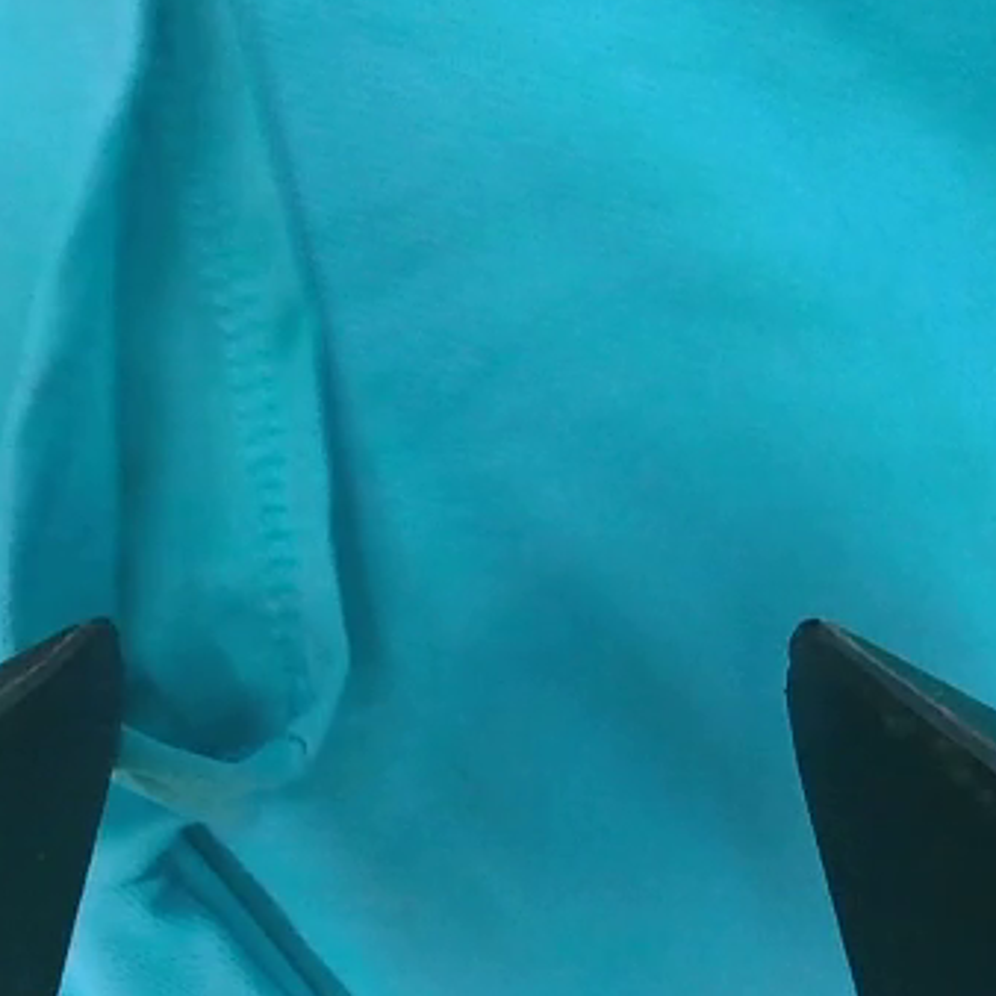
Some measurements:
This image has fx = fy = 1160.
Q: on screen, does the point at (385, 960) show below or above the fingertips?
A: below
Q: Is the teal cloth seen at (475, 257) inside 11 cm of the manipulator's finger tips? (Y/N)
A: Y
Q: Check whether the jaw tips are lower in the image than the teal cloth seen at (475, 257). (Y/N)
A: Y
